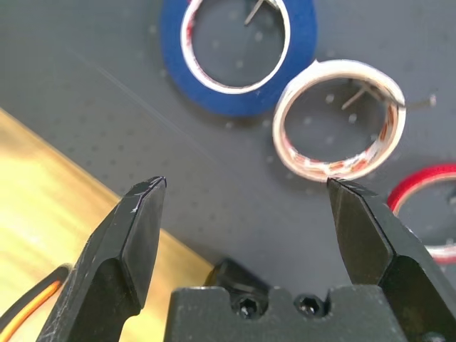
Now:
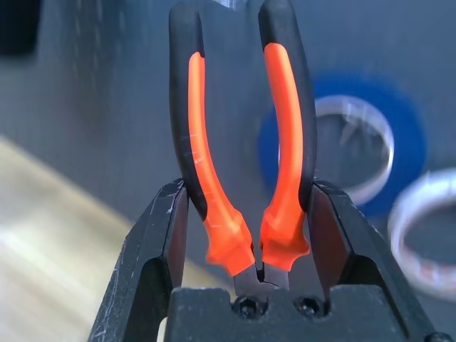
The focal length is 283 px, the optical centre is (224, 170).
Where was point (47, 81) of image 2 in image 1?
out of view
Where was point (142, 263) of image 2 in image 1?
on the gripper
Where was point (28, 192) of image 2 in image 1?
out of view
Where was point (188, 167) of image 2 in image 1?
moved
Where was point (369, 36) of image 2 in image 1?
out of view
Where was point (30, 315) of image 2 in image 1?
out of view
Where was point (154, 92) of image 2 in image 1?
out of view
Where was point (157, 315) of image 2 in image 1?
on the gripper
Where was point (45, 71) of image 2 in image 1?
out of view
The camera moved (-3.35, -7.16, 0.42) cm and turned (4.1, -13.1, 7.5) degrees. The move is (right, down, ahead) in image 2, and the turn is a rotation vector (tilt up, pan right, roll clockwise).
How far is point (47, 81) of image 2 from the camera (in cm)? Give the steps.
In image 1: out of view, so can't triangulate
Estimated depth ≈ 31.6 cm
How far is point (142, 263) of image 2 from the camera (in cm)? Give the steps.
In image 1: it moves with the camera, so can't triangulate
Estimated depth ≈ 8.4 cm
